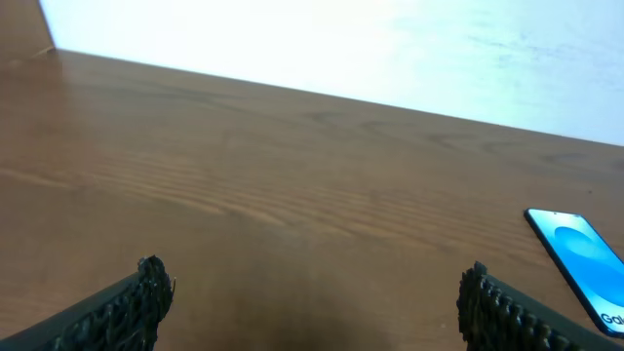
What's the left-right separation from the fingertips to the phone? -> The lateral move that lines the hand up with the phone is 29.2 cm right.
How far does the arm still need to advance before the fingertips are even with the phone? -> To be level with the phone, the gripper must still advance 18.7 cm.
